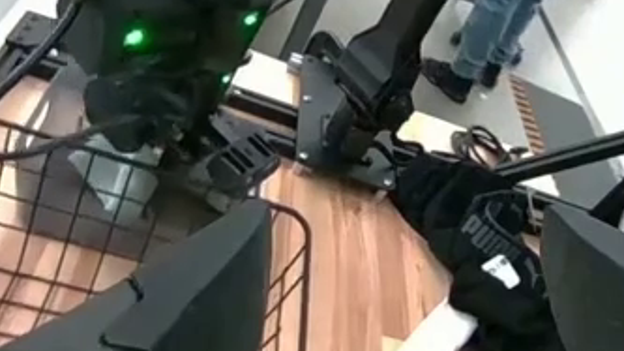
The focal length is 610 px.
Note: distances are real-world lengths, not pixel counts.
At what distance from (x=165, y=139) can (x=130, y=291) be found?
378mm

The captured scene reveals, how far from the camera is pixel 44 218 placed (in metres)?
0.537

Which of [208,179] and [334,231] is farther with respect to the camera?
[334,231]

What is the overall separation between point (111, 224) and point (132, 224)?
17 millimetres

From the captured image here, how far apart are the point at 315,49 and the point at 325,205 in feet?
0.876

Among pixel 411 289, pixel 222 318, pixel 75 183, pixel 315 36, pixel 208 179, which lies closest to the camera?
pixel 222 318

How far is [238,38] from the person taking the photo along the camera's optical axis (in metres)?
0.414

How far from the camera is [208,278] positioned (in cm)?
7.6

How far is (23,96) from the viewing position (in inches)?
24.49

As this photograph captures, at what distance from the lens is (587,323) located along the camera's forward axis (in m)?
0.088

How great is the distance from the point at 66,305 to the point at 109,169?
114 millimetres

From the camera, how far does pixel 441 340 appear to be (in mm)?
613

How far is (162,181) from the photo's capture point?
54.1cm

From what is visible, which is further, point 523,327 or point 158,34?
point 523,327

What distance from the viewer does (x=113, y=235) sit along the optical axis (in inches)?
21.42

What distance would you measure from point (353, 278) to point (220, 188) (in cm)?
23.5

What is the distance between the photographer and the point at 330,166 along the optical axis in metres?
0.729

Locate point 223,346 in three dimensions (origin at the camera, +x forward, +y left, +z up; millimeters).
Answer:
(80, 11, -22)

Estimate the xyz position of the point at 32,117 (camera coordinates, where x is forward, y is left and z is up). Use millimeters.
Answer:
(597, 266, 56)

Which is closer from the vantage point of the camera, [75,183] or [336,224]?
[75,183]

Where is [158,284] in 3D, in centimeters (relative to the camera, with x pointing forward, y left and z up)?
(7.6, 1.8, -1.3)

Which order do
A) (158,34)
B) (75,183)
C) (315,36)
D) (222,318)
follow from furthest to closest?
(315,36)
(75,183)
(158,34)
(222,318)

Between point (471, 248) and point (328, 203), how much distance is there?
0.170 meters
